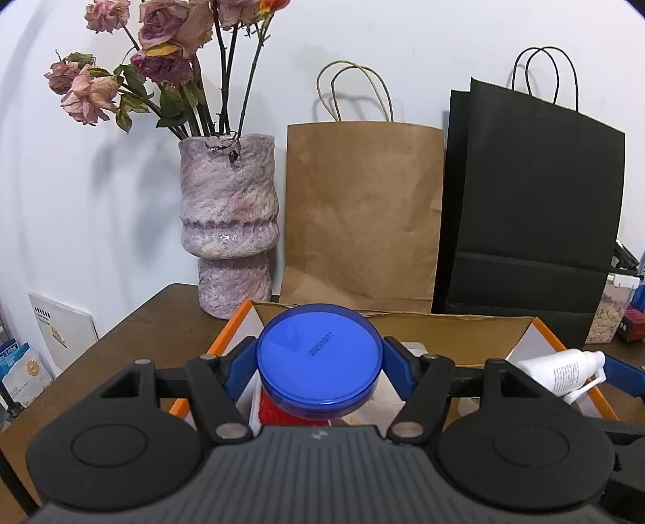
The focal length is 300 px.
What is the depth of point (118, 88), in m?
0.24
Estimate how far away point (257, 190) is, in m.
0.35
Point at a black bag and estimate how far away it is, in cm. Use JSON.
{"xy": [534, 175], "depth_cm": 27.2}
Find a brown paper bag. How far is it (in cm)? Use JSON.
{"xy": [363, 184], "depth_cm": 36.0}
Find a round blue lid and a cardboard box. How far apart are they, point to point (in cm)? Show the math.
Round blue lid: pixel (319, 353), depth ≈ 14.1 cm
Cardboard box: pixel (469, 339), depth ≈ 30.4 cm
Gap in the image plane ≈ 17.2 cm
Depth gap = 30.4 − 14.1 = 16.3 cm
Straight-line distance = √(gap in the image plane² + depth gap²) = √(17.2² + 16.3²) = 23.7 cm
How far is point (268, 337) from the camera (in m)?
0.15
